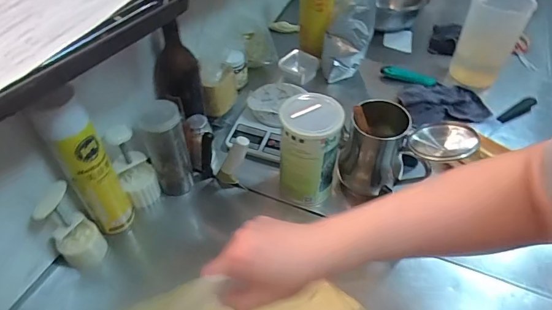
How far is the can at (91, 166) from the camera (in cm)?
60.5
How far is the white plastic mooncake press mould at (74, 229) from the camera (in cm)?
61.3
